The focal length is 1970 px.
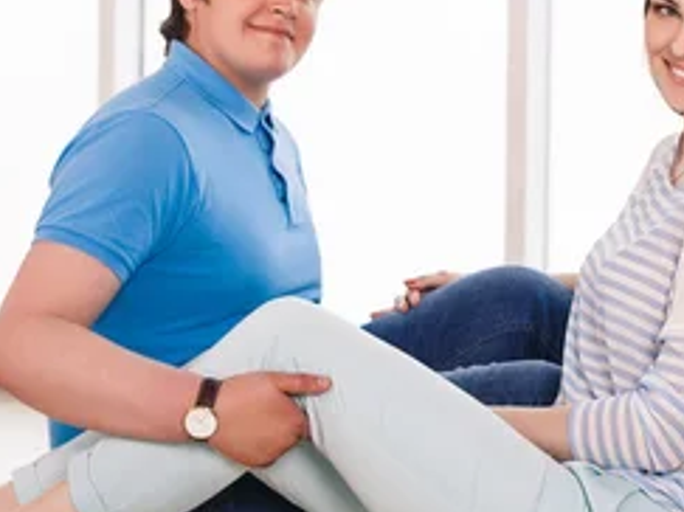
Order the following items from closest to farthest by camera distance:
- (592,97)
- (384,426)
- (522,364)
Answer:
(384,426)
(522,364)
(592,97)

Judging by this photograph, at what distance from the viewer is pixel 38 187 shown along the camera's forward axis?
4.90m

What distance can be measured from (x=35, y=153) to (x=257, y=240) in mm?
2662

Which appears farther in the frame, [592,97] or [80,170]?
[592,97]

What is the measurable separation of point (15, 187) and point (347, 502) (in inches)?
116

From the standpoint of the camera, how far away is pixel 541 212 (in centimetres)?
426

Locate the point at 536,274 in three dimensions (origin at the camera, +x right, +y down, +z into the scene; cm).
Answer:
(25, 2, 254)

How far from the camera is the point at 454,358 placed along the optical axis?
250 centimetres

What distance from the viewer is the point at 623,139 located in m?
4.21

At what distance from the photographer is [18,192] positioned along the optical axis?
4.91 m

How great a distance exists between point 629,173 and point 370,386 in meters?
2.38

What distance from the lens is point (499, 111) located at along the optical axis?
4.31 m

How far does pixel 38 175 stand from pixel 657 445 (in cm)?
318

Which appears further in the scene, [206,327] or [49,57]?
[49,57]

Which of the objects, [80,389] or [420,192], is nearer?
[80,389]

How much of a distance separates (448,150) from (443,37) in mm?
252

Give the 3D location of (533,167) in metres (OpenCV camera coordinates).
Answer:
(0.41, -0.19, 4.20)

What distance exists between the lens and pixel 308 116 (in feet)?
14.8

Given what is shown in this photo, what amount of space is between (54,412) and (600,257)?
587 millimetres

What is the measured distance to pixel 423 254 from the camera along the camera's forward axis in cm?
444

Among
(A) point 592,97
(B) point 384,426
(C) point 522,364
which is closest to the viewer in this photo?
(B) point 384,426

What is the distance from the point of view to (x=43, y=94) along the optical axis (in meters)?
4.87

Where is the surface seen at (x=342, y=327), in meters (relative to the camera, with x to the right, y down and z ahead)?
(0.00, 0.07, 1.98)
